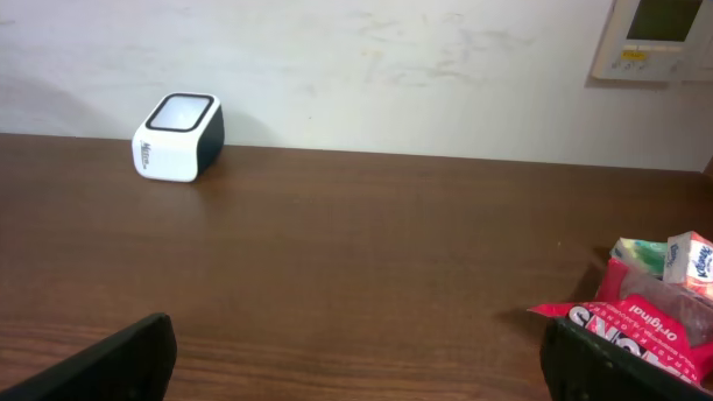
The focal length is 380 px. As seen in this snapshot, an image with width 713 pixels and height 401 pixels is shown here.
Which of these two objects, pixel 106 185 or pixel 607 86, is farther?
pixel 607 86

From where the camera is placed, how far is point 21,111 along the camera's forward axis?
0.632 metres

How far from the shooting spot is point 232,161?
58.6cm

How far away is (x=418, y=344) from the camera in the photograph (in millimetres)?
303

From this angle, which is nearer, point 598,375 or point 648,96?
point 598,375

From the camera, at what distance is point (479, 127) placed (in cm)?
62.0

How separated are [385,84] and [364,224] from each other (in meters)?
0.258

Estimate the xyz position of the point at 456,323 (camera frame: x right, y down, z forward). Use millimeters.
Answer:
(85, 105, 323)

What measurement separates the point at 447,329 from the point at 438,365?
38mm

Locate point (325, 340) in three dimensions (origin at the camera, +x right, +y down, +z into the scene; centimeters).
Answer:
(-2.5, 11.2, 30.2)

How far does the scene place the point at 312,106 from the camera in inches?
24.15

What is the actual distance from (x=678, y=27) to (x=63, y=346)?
803mm

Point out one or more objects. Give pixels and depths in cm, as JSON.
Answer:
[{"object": "wall control panel", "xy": [662, 30], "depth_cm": 53.0}, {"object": "scanner", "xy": [178, 135], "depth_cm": 50.1}, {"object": "red packet", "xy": [646, 325], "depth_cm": 26.3}]

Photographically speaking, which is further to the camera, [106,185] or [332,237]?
[106,185]

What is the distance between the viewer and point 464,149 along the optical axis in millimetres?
641

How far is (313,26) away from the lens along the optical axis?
0.555 m

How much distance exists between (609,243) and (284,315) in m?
0.378

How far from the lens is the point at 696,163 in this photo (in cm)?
63.4
